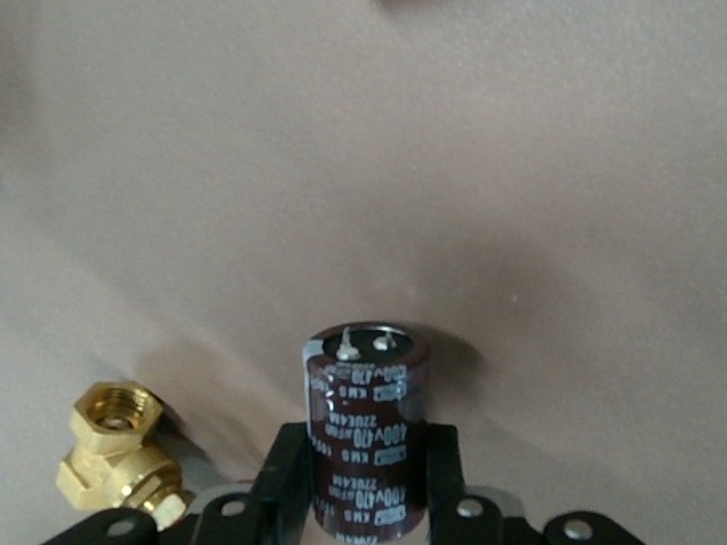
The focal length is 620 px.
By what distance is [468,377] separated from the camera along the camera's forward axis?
0.550 feet

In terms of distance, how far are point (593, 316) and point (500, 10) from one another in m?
0.076

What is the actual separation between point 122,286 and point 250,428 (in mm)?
62

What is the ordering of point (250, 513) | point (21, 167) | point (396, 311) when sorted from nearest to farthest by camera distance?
1. point (250, 513)
2. point (396, 311)
3. point (21, 167)

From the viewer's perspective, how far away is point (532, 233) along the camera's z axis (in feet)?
0.492

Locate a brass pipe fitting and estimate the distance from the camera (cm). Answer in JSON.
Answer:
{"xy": [120, 451], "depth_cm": 19.9}

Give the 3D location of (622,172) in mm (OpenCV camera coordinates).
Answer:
(59, -23, 138)

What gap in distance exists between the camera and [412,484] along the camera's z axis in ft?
0.481

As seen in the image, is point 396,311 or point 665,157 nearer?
point 665,157

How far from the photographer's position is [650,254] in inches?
5.53

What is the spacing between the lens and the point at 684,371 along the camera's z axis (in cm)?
14.5

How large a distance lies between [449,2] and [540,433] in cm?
11.2

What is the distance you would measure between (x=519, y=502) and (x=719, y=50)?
11.7 cm

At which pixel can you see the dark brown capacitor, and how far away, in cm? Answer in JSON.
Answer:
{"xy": [362, 428], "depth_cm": 13.9}

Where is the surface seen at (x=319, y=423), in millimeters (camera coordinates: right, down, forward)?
(-10, 35, 145)

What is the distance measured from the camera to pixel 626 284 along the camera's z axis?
14.5 cm

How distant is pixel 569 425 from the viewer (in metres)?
0.160

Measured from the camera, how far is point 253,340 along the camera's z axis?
192 millimetres
